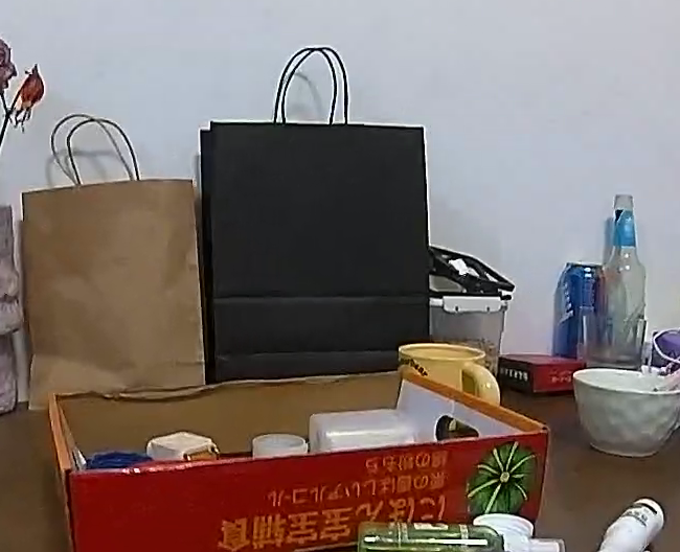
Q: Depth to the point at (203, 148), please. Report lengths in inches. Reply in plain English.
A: About 34.2 in.
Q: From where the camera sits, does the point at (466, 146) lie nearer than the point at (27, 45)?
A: No.
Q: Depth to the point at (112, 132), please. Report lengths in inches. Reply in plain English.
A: 35.8 in or so.
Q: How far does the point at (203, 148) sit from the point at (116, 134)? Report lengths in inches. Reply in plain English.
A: Roughly 4.9 in in a straight line.
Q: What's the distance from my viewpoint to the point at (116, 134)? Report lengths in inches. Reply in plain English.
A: I'd say 35.9 in.
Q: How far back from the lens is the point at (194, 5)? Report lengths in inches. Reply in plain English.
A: The point at (194, 5) sits about 36.6 in away.
